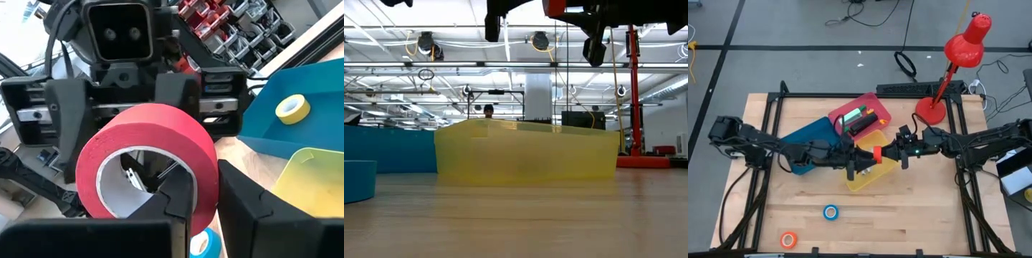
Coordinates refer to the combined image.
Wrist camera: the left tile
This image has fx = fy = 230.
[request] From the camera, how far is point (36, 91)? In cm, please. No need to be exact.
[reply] About 19 cm
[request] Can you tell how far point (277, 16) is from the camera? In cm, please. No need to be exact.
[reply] About 195 cm
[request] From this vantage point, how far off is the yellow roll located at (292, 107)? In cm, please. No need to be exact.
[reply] About 45 cm
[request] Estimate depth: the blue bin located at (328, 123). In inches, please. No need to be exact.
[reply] About 16 in
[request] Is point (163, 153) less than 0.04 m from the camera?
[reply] Nope
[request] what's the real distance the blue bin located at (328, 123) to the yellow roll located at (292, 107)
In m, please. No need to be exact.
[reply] About 0.07 m
